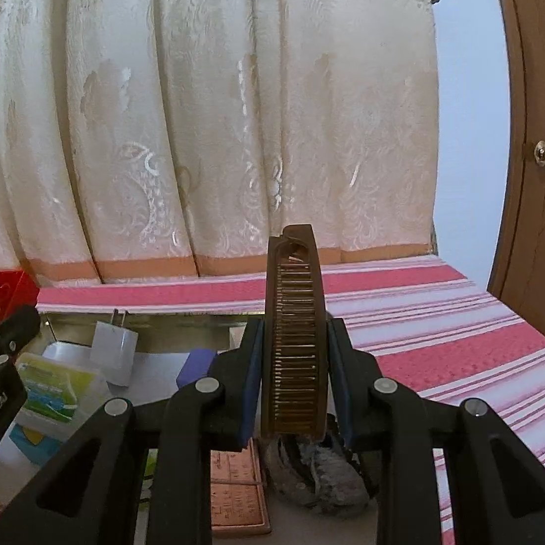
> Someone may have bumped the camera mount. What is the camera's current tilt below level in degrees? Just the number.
26
